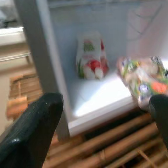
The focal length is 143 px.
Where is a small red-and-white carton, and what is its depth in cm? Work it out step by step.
Location: (89, 56)
Edge pixels: (92, 31), (92, 79)
Size in pixels = 79 − 31 = 48 px
Real size ≈ 12.1 cm
Distance = focal length × real size / size in pixels = 143 × 12.1 / 48 = 36.0 cm
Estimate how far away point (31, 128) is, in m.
0.061
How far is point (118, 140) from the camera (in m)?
0.272
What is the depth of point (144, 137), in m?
0.273
